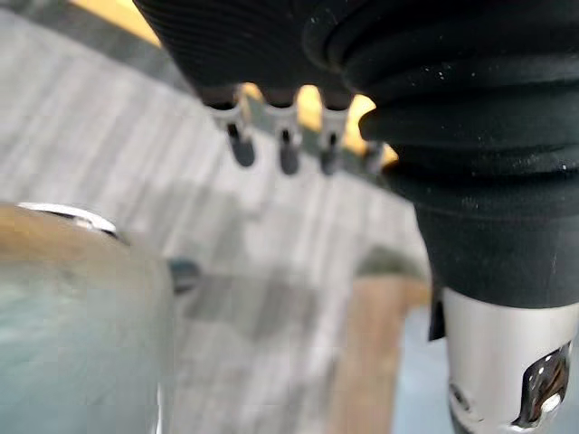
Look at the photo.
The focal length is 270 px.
(1) For this image, determine the depth of the spot at (x=292, y=70).
(A) 7 inches (B) 2 inches (C) 5 inches (D) 3 inches
Solution: D
(2) Let me check the distance from the spot at (x=229, y=292) to the spot at (x=43, y=400).
(A) 17 inches (B) 30 inches
Solution: A
(3) Which is farther out, the spot at (x=67, y=73) or the spot at (x=418, y=146)?
(A) the spot at (x=67, y=73) (B) the spot at (x=418, y=146)
Solution: A
